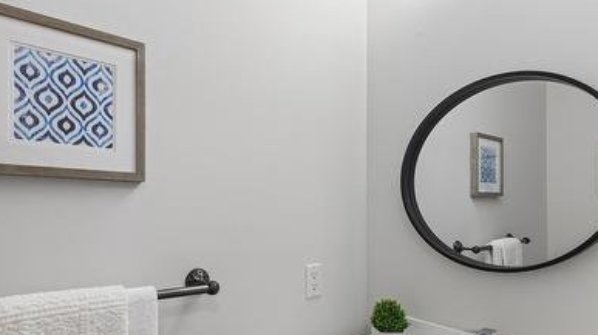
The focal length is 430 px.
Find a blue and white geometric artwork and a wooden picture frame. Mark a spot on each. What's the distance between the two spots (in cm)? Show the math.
Blue and white geometric artwork: pixel (62, 99), depth ≈ 95.1 cm
Wooden picture frame: pixel (59, 113), depth ≈ 94.7 cm
Difference across the image ≈ 3.2 cm
Depth difference = 95.1 - 94.7 = 0.4 cm
Total distance = √(difference across the image² + depth difference²) = √(3.2² + 0.4²) = 3.2 cm
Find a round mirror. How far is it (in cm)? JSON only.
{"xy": [519, 170], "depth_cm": 116.7}
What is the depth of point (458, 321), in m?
1.297
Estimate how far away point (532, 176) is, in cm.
114.5
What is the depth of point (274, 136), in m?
1.294
